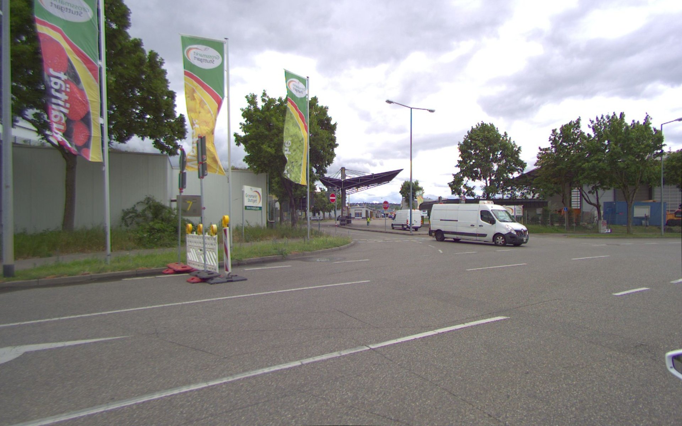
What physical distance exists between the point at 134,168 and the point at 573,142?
45.8 metres

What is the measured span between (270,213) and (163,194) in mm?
11474

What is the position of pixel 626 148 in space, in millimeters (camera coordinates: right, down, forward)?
(27125, -6162, 33511)

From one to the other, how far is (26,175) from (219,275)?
13576mm

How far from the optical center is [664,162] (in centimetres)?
3992

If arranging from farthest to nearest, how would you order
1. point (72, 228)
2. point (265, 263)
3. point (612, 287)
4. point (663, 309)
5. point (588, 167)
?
point (588, 167) → point (72, 228) → point (265, 263) → point (612, 287) → point (663, 309)

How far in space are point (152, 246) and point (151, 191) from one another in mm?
4401

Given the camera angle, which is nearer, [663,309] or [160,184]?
[663,309]

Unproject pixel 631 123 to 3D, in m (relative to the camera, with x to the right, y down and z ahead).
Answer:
(29.72, -9.17, 36.18)

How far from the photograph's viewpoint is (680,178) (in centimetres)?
3811

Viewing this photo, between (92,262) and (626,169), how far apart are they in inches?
1956

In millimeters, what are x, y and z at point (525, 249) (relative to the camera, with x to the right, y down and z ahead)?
(8043, 1430, 15462)

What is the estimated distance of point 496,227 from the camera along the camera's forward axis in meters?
19.8

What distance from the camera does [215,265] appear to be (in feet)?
28.9

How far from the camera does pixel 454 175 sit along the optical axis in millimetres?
45085

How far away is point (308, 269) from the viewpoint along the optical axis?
9.55m

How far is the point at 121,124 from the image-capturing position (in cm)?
1531

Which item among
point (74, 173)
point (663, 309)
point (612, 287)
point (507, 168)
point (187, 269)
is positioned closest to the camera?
point (663, 309)

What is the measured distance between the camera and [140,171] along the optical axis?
17365 mm

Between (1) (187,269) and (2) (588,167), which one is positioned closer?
(1) (187,269)

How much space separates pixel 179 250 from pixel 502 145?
139 ft

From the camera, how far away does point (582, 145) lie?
1541 inches
